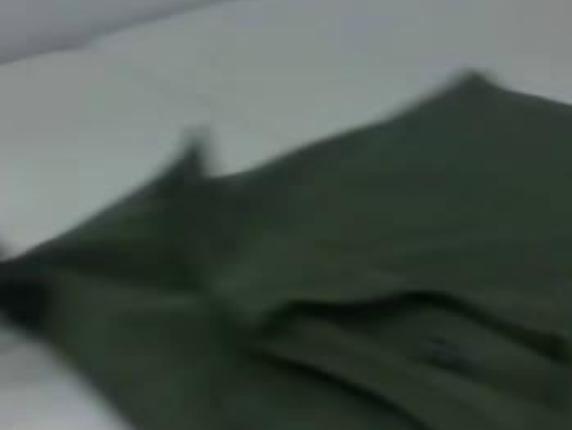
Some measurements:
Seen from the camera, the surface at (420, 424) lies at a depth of 423 mm.
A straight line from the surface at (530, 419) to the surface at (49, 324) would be 233 mm long.
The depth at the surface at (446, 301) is 509 mm.
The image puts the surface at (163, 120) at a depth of 767 mm.
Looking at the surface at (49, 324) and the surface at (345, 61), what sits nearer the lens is the surface at (49, 324).
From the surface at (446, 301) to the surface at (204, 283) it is 124 mm.
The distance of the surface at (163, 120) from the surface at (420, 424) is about 409 mm.
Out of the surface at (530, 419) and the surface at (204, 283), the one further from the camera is the surface at (204, 283).
